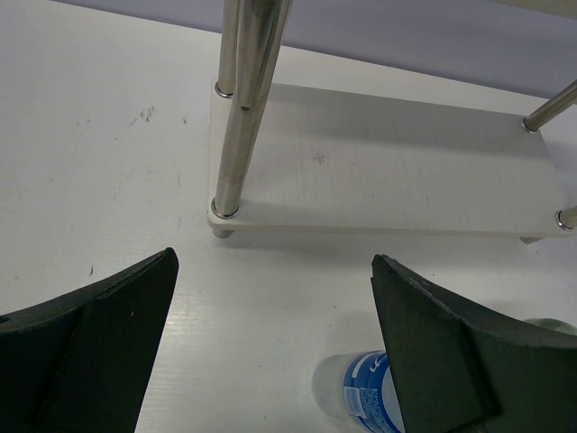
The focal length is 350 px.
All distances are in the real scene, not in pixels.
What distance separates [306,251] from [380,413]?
225 millimetres

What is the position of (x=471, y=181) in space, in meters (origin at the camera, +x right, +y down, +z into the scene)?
(0.246, -0.050, 0.468)

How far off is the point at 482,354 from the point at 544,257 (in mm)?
585

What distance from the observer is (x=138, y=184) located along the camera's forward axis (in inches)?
16.76

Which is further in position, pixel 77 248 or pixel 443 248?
pixel 443 248

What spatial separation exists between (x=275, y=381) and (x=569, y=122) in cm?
72.3

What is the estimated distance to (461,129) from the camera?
1.648ft

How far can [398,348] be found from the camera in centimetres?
11.5

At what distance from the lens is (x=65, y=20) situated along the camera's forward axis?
0.490m

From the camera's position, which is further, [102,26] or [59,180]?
[102,26]

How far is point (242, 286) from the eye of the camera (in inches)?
16.10

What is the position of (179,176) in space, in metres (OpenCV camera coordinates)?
(-0.134, -0.053, 0.442)

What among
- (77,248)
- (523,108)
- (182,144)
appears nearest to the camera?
(77,248)

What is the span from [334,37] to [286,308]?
1.388 feet

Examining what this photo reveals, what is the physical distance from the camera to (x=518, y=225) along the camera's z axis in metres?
0.459

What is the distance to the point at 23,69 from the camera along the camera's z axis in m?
0.447

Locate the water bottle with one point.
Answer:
[365,392]

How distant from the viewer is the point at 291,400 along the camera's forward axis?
1.230ft
